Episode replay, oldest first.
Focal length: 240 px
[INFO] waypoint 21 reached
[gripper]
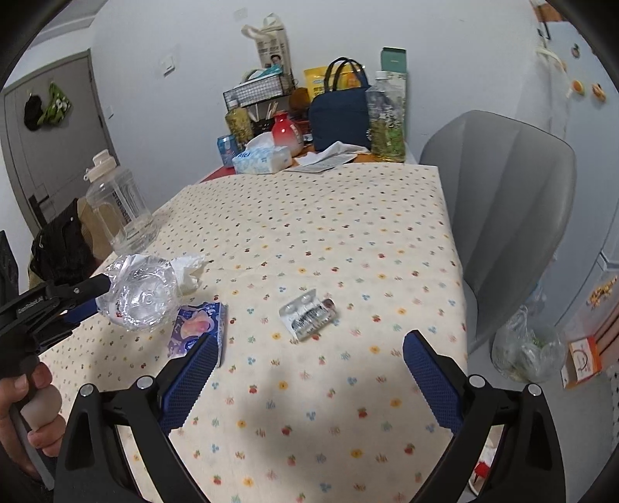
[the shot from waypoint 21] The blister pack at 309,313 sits 20.6 centimetres from the camera.
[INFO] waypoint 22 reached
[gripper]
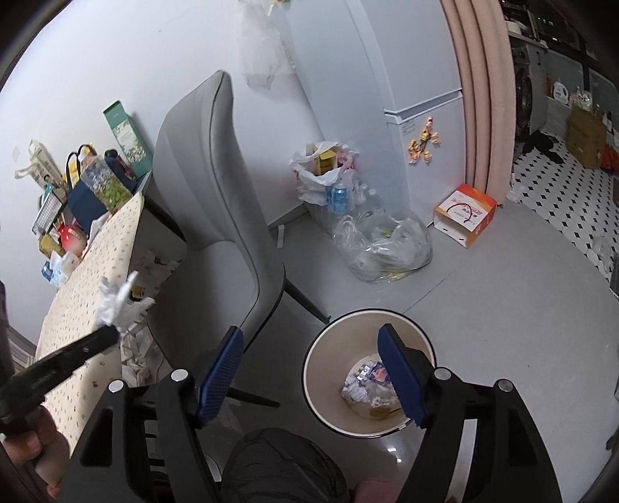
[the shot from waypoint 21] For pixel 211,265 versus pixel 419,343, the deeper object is pixel 211,265.
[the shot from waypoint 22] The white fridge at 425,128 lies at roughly 64.3 centimetres from the camera.
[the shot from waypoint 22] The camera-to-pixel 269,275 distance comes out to 53.6 centimetres.
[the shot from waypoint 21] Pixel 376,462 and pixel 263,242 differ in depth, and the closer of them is pixel 376,462.
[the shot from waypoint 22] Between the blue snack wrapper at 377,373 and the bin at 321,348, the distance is 21.6 centimetres.
